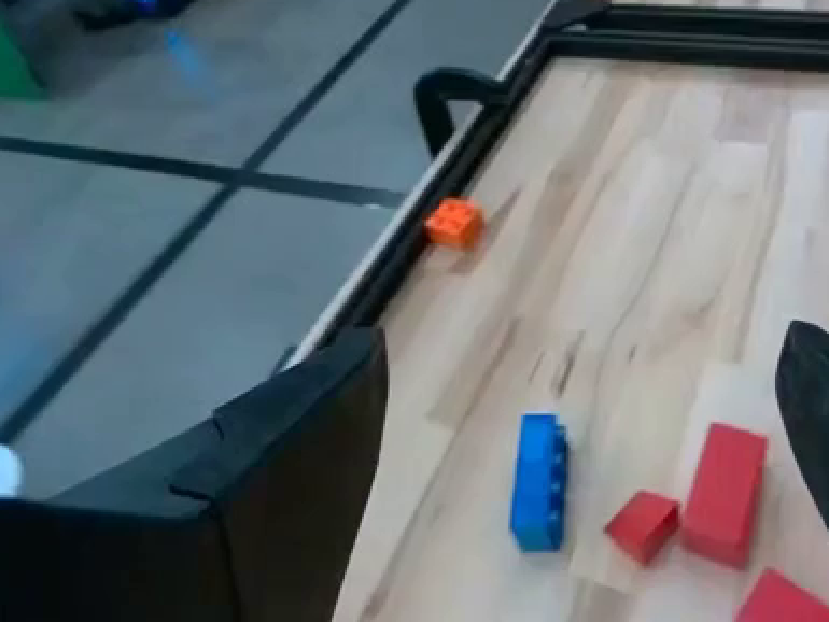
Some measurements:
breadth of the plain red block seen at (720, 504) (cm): 3.0
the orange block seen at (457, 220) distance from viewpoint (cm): 53.6
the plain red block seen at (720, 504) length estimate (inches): 2.5
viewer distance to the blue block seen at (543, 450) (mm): 374
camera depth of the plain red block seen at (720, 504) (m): 0.340
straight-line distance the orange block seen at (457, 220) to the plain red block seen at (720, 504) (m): 0.284
